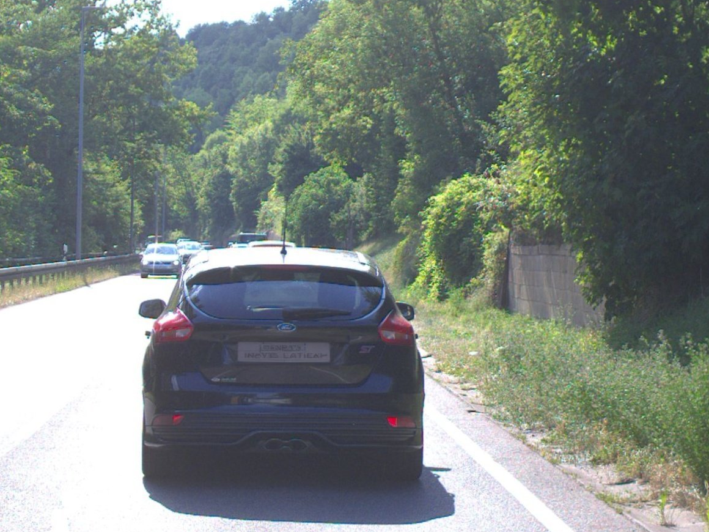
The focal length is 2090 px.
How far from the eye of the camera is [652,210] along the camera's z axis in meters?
24.4

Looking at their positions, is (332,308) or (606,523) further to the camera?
(332,308)

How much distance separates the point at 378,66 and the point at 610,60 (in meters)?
38.3

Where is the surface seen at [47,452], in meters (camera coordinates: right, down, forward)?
(-2.17, 1.31, 14.78)

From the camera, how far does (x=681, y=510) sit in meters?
12.0

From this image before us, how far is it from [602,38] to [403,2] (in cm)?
3835

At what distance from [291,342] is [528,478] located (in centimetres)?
217

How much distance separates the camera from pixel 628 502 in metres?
12.6

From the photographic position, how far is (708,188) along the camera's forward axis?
23.8 metres

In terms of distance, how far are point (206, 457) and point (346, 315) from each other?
3.98 feet

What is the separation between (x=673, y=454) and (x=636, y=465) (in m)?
0.31

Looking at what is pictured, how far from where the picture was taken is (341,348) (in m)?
12.5

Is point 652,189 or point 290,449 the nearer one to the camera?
point 290,449

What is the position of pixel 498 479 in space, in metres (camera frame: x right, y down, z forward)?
(0.93, 1.37, 13.58)

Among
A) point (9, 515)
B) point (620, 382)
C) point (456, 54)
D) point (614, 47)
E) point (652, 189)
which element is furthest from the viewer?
point (456, 54)

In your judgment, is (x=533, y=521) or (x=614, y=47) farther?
(x=614, y=47)

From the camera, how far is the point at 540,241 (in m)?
37.5

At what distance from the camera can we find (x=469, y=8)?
63360 millimetres

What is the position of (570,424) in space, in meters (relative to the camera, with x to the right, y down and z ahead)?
(1.77, 1.29, 17.27)

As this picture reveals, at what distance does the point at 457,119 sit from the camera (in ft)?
203

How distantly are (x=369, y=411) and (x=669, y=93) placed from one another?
12567 mm

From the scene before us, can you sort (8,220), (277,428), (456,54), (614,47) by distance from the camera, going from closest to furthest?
(277,428), (614,47), (456,54), (8,220)

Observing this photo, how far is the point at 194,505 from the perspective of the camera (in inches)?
466
